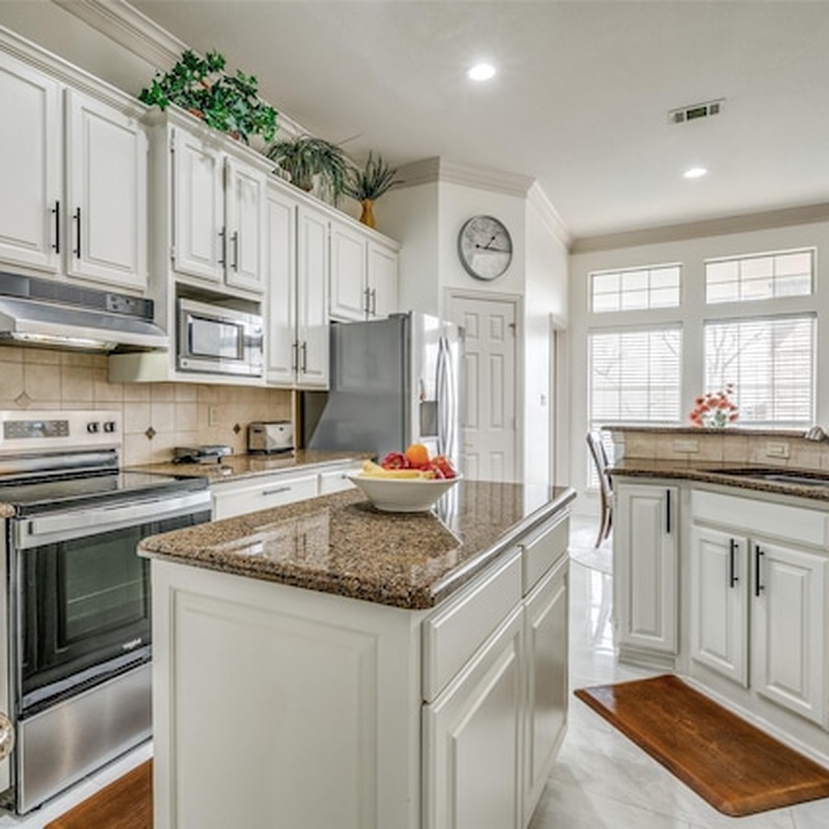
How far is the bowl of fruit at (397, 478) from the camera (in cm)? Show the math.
Edges: (365, 497), (453, 464)
Real size ≈ 23.8 cm
Size in the image = √((453 - 365)² + (497 - 464)²) = 94 px
Focal length ≈ 600 px
Depth = focal length × real size / size in the image = 600 × 23.8 / 94 = 151.9 cm
